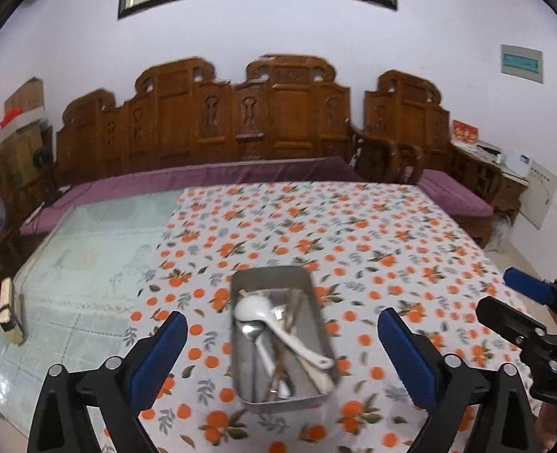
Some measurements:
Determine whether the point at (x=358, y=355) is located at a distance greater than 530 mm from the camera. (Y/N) N
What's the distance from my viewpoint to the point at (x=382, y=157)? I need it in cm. Depth: 93.4 cm.
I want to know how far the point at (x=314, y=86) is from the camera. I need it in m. Roughly 1.224 m.
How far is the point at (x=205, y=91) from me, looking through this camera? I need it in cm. About 119.4 cm.
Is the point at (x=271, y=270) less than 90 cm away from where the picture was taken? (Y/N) Y
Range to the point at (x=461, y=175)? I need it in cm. Close to 124.1 cm.
